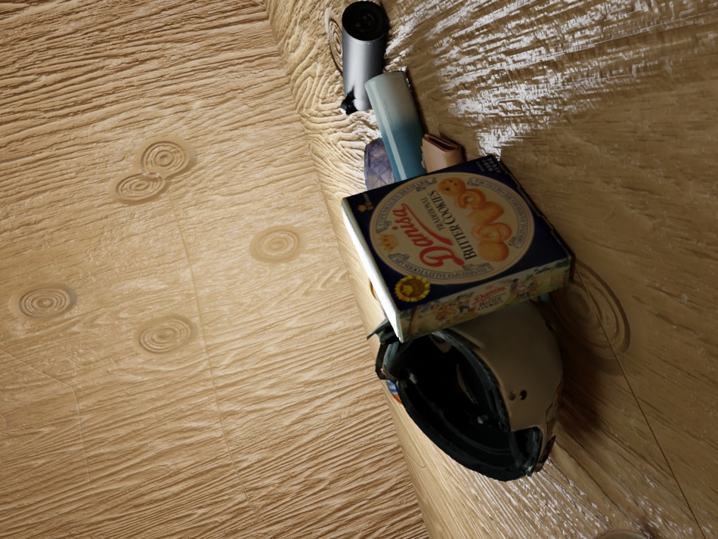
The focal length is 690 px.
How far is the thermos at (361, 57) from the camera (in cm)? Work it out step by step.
Edges: (366, 0), (363, 111)
Physical span across the line of sight ≈ 18.1 cm
Apparent span = √((366 - 363)² + (111 - 0)²) = 111 px
Depth = focal length × physical span / apparent span = 690 × 18.1 / 111 = 112.5 cm
